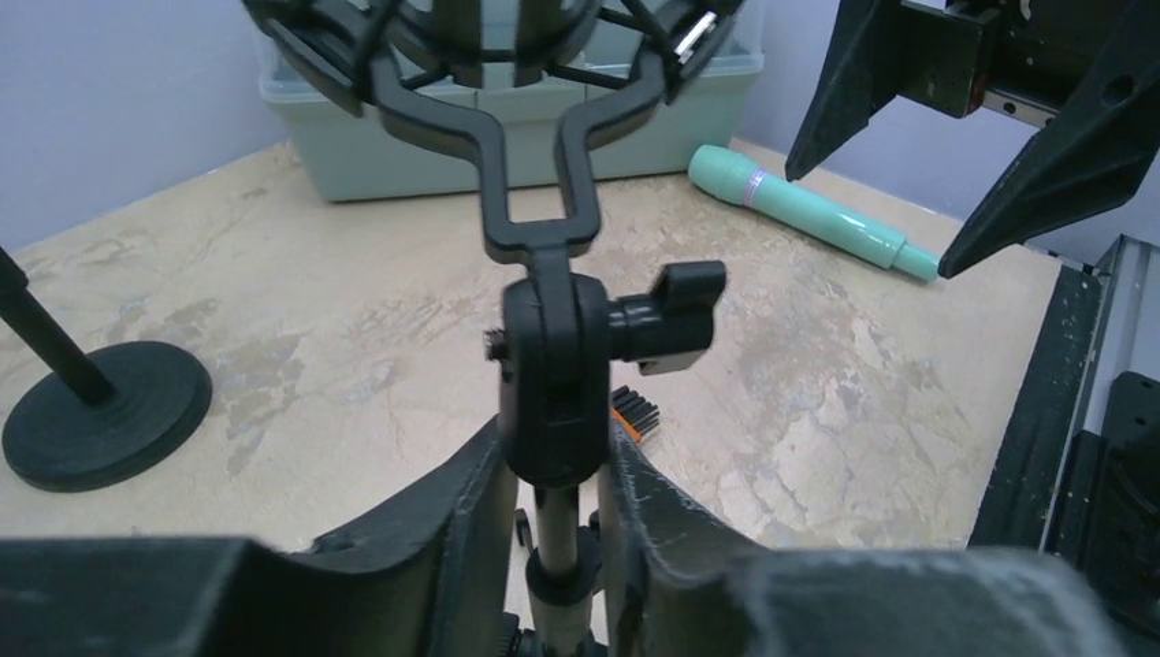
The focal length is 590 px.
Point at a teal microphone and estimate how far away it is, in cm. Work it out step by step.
Location: (727, 174)
Edge pixels: (692, 158), (935, 277)
Size in the image = sqrt((935 - 692)^2 + (277 - 158)^2) = 271 px
Physical size ≈ 23.4 cm
Distance from the camera = focal length * physical size / size in the image = 590 * 23.4 / 271 = 50.9 cm
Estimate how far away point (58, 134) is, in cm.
48.4
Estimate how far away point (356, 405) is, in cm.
39.1
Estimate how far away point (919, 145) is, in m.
0.591
